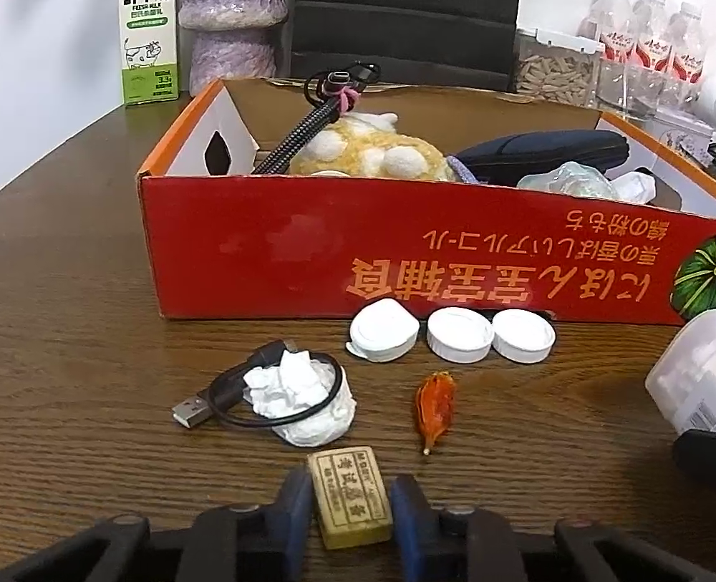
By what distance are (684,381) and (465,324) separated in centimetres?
10.2

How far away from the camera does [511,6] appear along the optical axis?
0.536m

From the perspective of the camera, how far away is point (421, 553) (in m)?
0.092

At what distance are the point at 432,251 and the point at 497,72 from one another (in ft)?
1.470

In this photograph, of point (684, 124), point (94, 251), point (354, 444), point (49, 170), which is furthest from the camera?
point (684, 124)

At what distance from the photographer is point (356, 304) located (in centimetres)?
24.2

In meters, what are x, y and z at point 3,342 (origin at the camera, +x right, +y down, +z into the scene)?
(-0.175, 0.020, 0.222)

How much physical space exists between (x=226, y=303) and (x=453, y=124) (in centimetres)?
27.2

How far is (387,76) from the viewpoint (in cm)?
59.3

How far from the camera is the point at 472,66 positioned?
0.581 m

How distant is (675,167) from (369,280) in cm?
25.6

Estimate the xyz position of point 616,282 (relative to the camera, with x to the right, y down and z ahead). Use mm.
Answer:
(129, -7, 246)

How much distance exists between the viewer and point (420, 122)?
0.420 metres

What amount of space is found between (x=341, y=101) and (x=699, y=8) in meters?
0.656

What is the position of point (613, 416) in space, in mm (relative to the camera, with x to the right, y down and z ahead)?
(110, 51, 207)

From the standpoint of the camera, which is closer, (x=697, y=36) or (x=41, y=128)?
(x=697, y=36)

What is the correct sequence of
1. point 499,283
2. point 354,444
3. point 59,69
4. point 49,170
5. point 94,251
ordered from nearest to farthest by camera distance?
point 354,444 → point 499,283 → point 94,251 → point 49,170 → point 59,69

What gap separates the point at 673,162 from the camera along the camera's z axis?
0.331 m

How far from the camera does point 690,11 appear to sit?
582 millimetres

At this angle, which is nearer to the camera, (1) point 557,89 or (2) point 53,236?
(2) point 53,236

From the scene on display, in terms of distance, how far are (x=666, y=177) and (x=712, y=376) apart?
0.792ft

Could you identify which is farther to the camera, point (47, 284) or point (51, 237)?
point (51, 237)

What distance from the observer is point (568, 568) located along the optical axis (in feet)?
0.258
